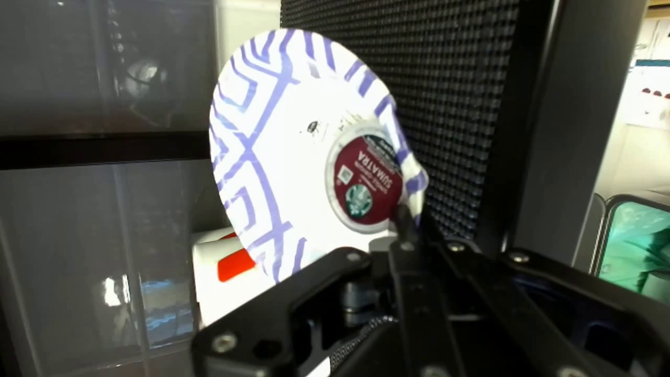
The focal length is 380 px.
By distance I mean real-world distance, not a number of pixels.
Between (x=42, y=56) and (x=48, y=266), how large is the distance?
8.11 inches

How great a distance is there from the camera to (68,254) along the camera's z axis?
396 mm

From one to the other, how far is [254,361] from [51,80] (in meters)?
0.372

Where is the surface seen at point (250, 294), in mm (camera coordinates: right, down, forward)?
(-66, 79, 291)

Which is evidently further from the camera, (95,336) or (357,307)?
(95,336)

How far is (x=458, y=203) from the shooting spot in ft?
0.584

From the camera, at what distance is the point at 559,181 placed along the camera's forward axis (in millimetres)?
158

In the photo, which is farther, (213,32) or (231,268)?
(213,32)

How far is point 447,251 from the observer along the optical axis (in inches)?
4.89

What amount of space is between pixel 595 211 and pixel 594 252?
0.065 meters

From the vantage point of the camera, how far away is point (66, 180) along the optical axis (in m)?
0.372

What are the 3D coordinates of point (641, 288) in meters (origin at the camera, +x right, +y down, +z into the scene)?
(0.505, 0.164, 0.640)

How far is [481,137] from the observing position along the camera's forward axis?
0.531ft

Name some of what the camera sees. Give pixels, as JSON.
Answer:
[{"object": "black mesh panel", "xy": [445, 78]}, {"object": "dark red coffee pod", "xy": [366, 181]}, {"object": "bowl", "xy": [287, 162]}]

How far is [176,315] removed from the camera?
47.0 cm

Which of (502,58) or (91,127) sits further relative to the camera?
(91,127)

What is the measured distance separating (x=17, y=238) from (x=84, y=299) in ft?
0.306

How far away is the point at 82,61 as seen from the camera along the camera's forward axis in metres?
0.345
